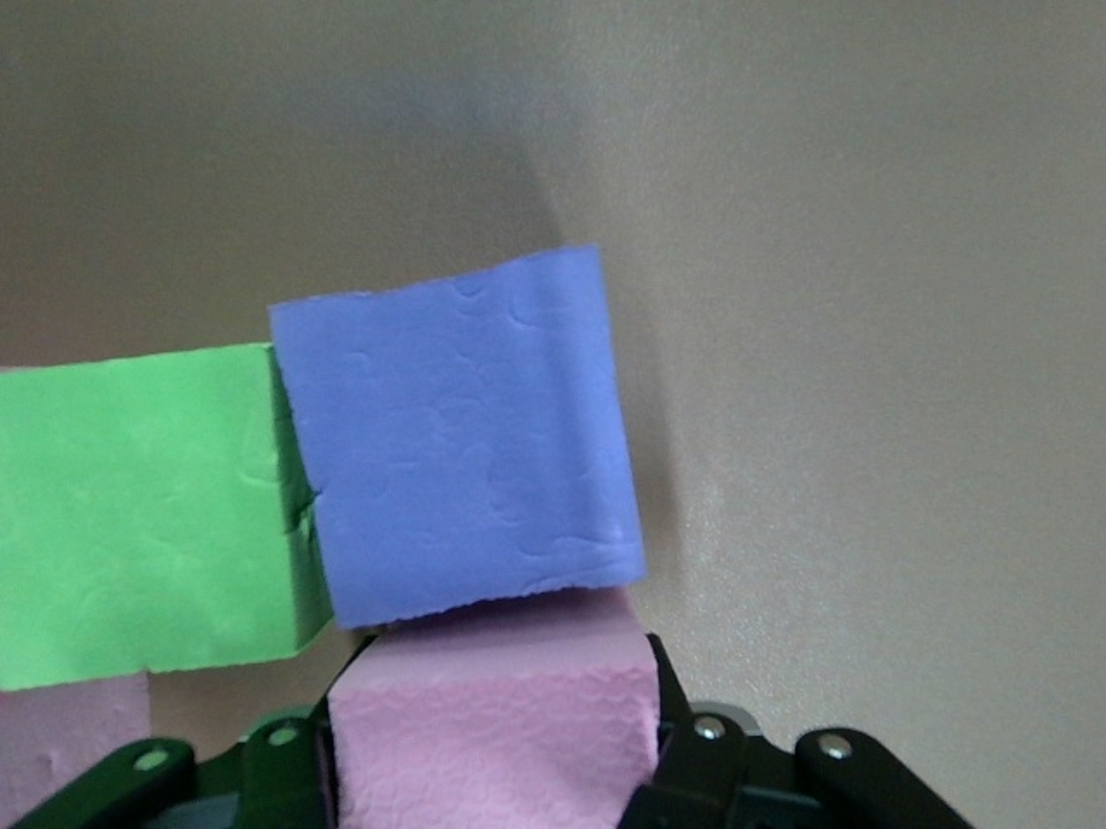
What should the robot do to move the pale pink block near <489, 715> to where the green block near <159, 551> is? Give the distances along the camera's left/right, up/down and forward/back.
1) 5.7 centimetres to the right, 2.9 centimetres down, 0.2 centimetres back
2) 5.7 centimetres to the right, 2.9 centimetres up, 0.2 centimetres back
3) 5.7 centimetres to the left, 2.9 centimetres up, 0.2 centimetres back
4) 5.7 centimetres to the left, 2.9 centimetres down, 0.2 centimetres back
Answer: 3
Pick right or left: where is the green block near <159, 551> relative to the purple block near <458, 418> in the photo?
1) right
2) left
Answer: 2
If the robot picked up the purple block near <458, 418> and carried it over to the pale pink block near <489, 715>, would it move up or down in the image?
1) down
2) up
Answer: 1
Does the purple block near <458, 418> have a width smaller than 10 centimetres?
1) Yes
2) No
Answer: 1
